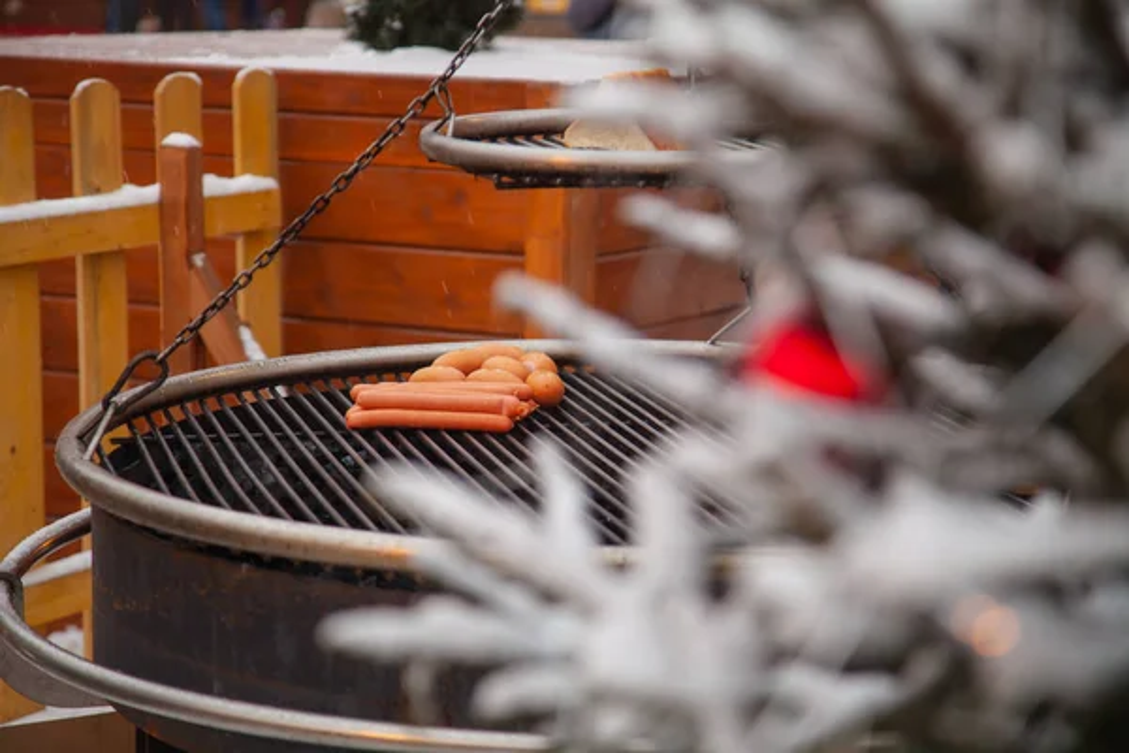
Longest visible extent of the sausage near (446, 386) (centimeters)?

Somewhere around 17.9 cm.

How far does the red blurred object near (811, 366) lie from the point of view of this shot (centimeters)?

Looks like 126.8 cm.

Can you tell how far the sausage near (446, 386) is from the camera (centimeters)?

236.1 cm, roughly.

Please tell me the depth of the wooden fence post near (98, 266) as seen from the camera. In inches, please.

It's 123.2 in away.

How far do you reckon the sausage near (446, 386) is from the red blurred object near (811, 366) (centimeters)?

Just about 112.1 cm.

